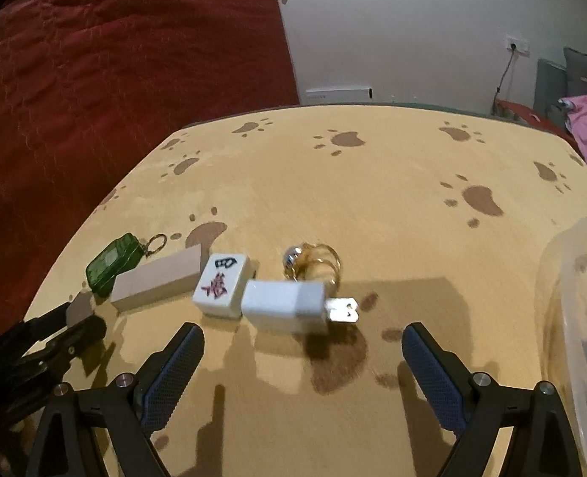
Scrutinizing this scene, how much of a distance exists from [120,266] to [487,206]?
326 mm

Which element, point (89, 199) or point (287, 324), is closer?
point (287, 324)

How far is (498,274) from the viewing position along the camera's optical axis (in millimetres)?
135

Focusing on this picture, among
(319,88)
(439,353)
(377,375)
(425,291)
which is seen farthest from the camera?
(319,88)

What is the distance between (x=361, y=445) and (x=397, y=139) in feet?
0.957

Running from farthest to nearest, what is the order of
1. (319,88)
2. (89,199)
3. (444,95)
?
(319,88) > (444,95) > (89,199)

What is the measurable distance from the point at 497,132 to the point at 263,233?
0.347 m

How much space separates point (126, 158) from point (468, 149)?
1.778 ft

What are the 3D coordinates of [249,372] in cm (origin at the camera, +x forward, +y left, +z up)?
(13.1, 2.5, -7.4)

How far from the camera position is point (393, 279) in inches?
6.03

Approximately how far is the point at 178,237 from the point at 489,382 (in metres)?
0.244

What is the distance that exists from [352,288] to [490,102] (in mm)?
1684

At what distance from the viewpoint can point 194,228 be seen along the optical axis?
23.0cm

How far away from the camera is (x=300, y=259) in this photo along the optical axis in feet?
0.514

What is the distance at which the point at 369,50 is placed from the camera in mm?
1156

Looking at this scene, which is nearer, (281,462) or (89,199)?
(281,462)

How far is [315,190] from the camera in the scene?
0.230 m

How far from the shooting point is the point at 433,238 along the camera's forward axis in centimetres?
16.8

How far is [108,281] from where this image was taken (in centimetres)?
19.1

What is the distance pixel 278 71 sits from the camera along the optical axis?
3.660ft

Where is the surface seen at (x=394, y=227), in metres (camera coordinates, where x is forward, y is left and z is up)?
(0.182, -0.074, 0.008)

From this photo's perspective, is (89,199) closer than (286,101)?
Yes

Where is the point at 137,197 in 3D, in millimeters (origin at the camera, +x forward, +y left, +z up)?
(311, 214, 58)
